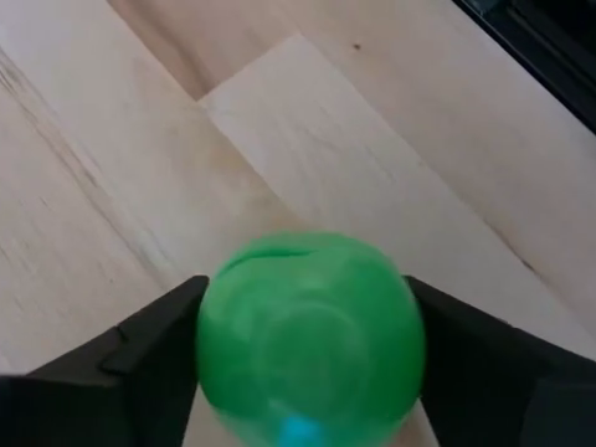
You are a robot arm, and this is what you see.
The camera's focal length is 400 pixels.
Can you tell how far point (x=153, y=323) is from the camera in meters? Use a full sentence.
The camera is separated from point (x=153, y=323) by 0.074 m.

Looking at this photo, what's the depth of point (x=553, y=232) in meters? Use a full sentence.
In camera coordinates, point (x=553, y=232) has a depth of 0.122 m.

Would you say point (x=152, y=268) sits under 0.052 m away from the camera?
Nope

